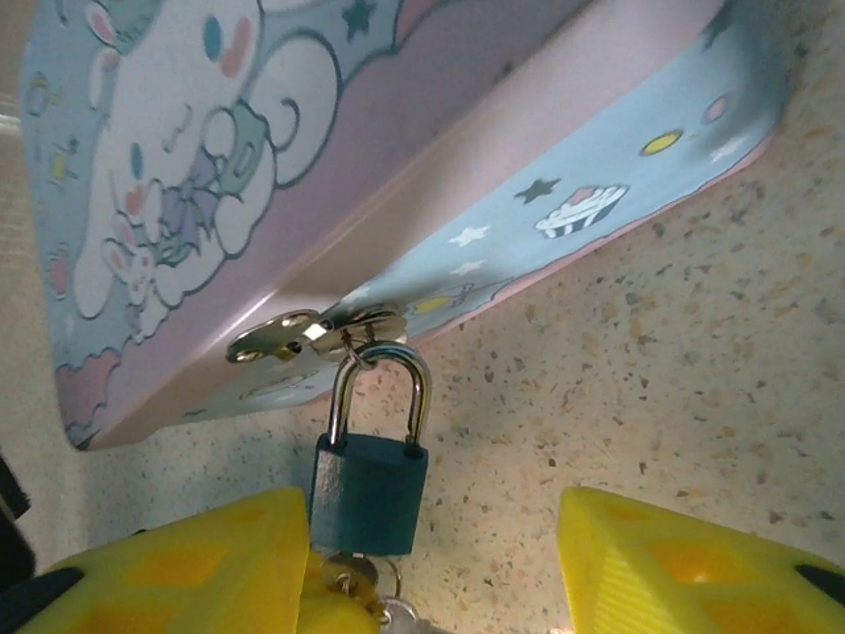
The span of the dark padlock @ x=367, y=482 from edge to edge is 24 millimeters.
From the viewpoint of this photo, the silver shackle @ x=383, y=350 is 98 millimeters away.
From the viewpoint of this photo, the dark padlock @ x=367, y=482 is 109 millimeters away.
